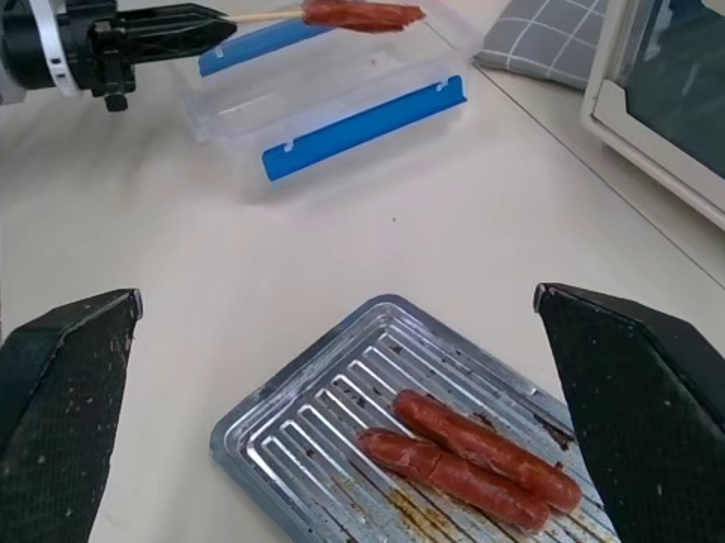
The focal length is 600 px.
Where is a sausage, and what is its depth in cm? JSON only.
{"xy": [415, 459], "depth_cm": 27.2}
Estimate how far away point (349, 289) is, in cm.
36.4
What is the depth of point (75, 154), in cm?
48.7
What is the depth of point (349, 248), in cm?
38.6
